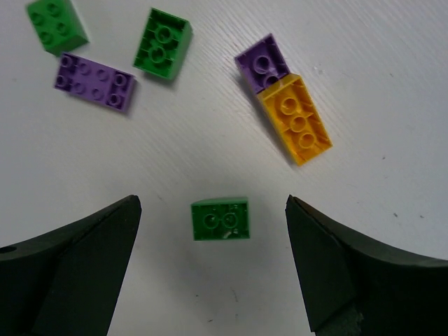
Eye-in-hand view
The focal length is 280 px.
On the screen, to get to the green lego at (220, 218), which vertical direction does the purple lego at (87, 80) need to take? Down
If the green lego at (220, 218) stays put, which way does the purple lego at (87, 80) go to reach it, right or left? Right
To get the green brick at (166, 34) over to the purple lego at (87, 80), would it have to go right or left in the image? Left
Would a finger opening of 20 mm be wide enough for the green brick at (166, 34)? No
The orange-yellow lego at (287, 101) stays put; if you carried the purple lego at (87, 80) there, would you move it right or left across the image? Right
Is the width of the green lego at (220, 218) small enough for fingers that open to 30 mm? No
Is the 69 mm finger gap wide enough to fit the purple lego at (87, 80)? Yes
